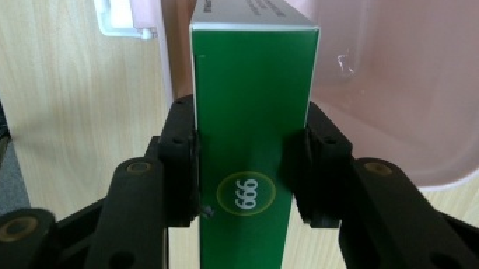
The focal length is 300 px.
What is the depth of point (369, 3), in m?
0.236
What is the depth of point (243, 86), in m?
0.077
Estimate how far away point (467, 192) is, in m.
0.331
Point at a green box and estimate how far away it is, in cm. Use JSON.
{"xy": [254, 35], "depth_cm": 7.1}
